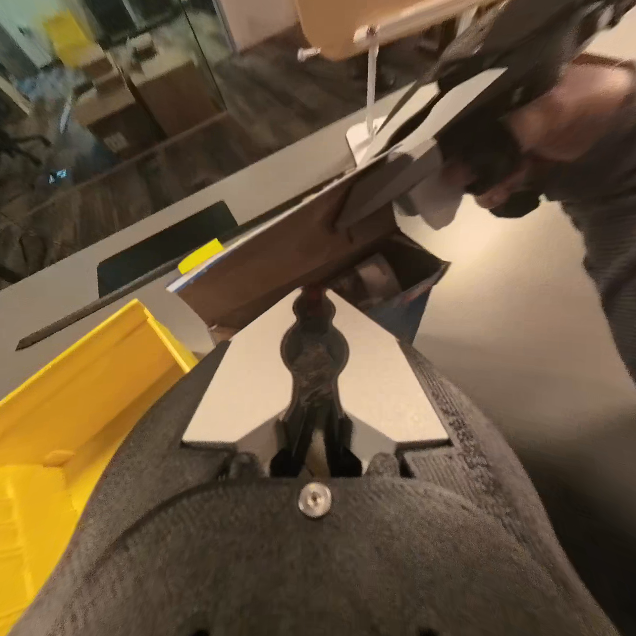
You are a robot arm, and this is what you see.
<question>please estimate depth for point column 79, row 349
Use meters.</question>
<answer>~0.259 meters.</answer>
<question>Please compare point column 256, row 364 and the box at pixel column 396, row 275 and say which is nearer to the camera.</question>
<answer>Point column 256, row 364.</answer>
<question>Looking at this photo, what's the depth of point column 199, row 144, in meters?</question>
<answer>~2.096 meters.</answer>
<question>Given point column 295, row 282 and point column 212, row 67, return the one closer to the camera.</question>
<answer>Point column 295, row 282.</answer>
